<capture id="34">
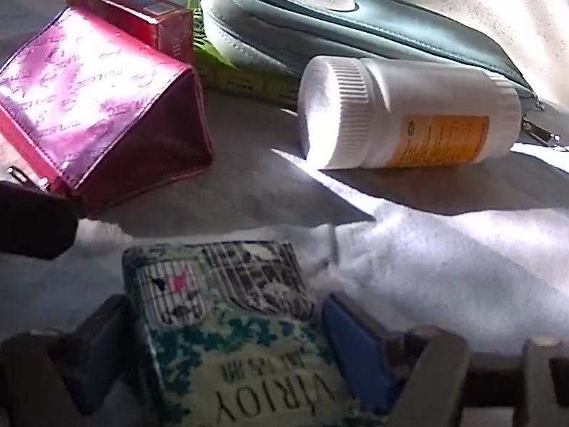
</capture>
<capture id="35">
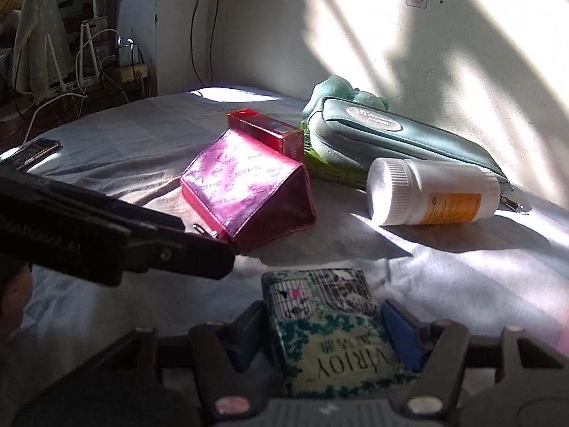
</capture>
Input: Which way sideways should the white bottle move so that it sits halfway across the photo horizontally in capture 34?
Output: left
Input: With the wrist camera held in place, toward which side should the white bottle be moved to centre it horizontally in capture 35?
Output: left
